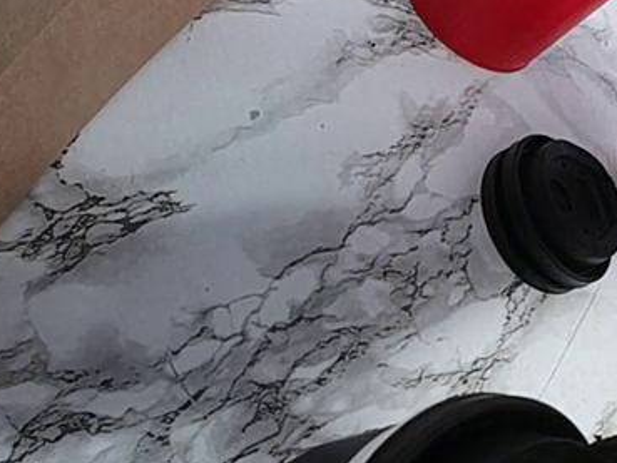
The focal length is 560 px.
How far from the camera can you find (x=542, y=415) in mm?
115

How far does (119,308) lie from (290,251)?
0.247ft

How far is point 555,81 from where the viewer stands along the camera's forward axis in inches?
14.14

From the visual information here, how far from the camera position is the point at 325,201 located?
10.01 inches

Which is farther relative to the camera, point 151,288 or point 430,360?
point 430,360

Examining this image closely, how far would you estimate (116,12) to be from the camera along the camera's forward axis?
0.652ft

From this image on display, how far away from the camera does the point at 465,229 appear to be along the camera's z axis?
28.0 centimetres

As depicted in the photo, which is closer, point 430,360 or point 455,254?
point 430,360

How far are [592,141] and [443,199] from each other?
6.03 inches

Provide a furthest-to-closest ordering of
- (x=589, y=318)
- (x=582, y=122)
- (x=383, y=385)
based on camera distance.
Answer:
(x=582, y=122), (x=589, y=318), (x=383, y=385)

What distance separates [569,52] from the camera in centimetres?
38.0

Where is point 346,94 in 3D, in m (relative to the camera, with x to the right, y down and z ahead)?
(0.019, -0.069, 0.281)

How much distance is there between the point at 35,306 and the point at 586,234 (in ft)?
0.854

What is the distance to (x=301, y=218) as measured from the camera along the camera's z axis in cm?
24.7

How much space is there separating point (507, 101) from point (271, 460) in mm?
251

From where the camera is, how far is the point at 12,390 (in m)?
0.180

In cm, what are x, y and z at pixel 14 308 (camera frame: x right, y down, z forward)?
(-11.0, 2.6, 19.0)

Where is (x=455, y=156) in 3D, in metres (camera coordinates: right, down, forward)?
(0.078, -0.041, 0.295)

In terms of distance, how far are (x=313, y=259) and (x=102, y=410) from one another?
0.351 ft

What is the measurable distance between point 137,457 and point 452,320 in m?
0.154

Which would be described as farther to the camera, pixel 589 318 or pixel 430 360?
pixel 589 318

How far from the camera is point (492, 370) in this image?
258mm

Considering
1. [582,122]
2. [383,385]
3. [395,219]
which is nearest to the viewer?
[383,385]
